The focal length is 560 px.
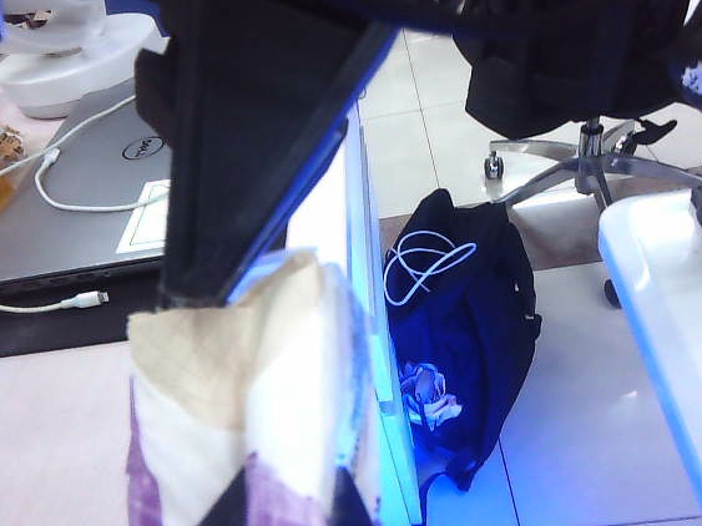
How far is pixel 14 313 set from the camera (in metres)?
0.41

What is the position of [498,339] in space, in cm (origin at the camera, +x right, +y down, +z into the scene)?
(23.3, 12.1, 89.7)

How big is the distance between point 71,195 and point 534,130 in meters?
0.91

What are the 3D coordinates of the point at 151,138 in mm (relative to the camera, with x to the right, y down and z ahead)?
(-191, -119, 543)

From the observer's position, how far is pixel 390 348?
2.851ft

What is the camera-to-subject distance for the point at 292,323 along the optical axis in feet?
0.35

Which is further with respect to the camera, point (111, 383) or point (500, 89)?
point (500, 89)

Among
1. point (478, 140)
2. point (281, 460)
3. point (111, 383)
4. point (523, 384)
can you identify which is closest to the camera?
point (281, 460)

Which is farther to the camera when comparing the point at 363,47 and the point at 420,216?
the point at 420,216

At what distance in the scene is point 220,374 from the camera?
105 mm

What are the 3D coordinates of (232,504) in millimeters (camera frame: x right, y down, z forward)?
(-17, 36, 84)

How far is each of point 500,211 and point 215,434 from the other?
899mm

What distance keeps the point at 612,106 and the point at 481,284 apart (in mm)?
491

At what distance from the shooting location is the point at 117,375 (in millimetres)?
357

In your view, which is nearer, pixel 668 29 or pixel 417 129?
pixel 668 29

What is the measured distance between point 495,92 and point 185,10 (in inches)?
43.73

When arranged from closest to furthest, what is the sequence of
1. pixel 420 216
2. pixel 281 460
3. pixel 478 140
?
pixel 281 460, pixel 420 216, pixel 478 140

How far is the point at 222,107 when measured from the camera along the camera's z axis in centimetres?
11.4

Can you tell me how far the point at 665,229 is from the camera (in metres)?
0.38

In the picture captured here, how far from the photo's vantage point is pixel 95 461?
1.026ft

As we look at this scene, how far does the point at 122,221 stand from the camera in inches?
17.43

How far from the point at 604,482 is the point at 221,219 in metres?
1.02

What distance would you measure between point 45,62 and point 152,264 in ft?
1.45
